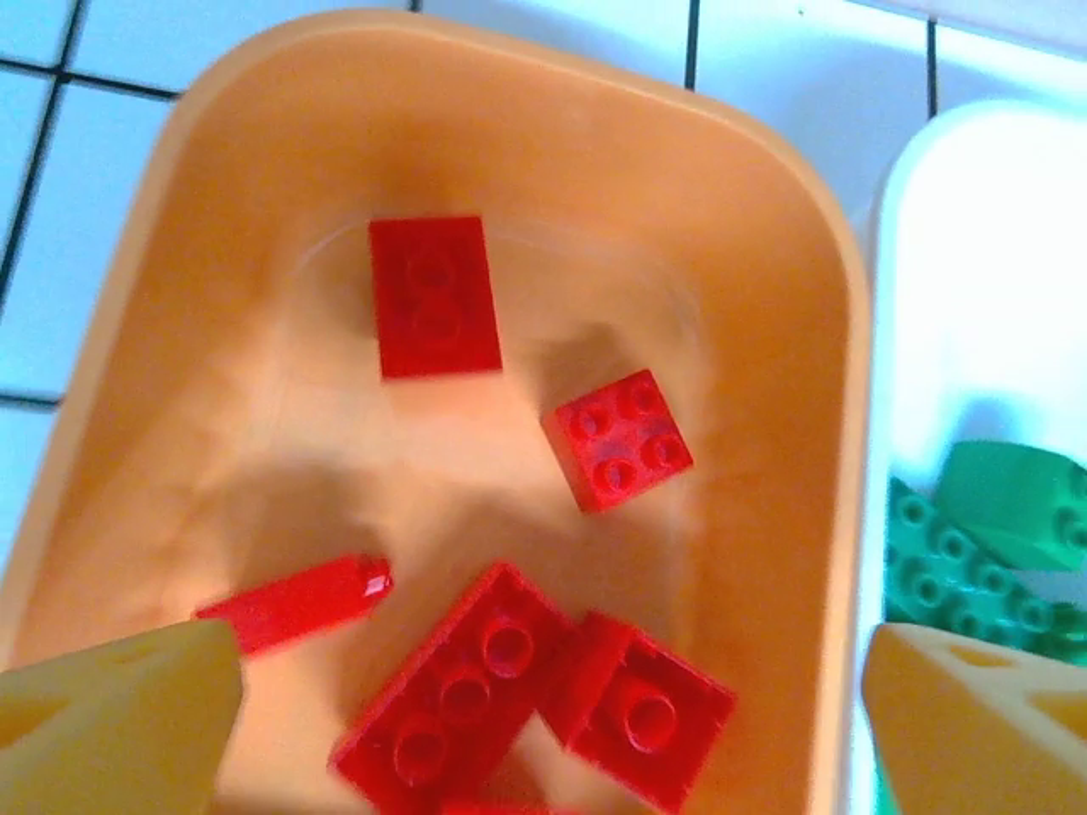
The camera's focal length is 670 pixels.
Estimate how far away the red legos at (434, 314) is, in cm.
19.1
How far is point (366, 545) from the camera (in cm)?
19.0
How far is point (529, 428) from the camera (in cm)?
20.5
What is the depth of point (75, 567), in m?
0.129
